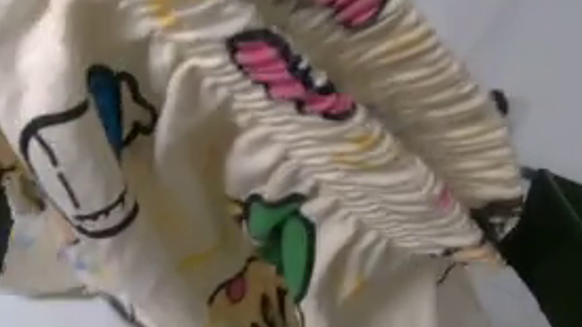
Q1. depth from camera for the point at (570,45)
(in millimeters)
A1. Somewhere near 1242 mm.

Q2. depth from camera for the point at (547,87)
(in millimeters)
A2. Somewhere near 1221 mm.

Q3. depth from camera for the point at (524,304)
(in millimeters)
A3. Somewhere near 1055 mm.

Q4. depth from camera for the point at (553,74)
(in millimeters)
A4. Somewhere near 1227 mm.

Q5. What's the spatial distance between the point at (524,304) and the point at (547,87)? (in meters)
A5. I'd say 0.383 m.

